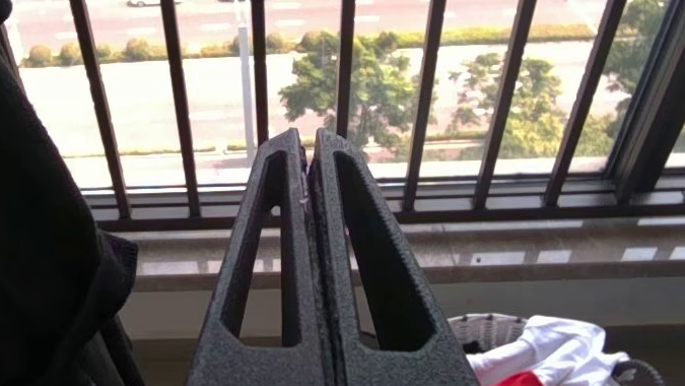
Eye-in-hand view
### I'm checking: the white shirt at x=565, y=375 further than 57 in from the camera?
no

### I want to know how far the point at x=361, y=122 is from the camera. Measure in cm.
That's 110.2 cm.

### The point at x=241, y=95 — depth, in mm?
Somewhere near 1035 mm.

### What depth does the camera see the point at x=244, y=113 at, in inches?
I'd estimate 41.6 in.

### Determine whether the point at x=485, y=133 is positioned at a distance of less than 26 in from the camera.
no

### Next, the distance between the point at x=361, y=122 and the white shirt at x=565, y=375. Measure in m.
Somewhere around 0.477 m.

